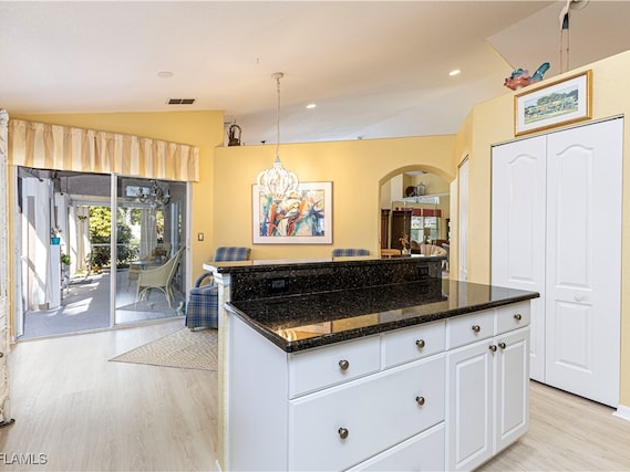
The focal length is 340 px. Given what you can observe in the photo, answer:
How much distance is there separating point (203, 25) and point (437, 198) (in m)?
9.81

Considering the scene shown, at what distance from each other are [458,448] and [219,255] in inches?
169

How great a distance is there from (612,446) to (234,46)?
159 inches

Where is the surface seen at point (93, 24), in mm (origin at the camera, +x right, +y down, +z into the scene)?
(-1585, -1516, 2511)

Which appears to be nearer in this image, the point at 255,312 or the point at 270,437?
the point at 270,437

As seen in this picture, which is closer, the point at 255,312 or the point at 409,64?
the point at 255,312

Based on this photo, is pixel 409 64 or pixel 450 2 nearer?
pixel 450 2

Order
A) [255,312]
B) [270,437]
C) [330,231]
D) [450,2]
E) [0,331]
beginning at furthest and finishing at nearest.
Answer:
[330,231] > [450,2] > [0,331] > [255,312] > [270,437]

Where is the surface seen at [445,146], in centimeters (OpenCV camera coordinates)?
(191, -131, 496)

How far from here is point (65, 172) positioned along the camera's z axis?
4.39 metres

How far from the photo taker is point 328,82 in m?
4.49

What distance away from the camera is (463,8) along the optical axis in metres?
3.06

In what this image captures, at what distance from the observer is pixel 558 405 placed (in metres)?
2.43

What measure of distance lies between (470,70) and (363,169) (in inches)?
80.9

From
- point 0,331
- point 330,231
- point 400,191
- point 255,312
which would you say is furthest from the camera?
point 400,191

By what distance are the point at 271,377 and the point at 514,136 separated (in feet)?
9.35

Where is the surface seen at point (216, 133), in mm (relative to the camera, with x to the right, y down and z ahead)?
(-1520, -1594, 5370)

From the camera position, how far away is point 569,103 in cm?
252

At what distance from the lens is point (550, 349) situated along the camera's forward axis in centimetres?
267

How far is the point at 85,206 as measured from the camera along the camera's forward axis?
454 centimetres

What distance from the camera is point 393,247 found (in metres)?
11.1

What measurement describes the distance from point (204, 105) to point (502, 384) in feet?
15.9

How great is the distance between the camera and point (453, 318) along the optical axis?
5.07ft
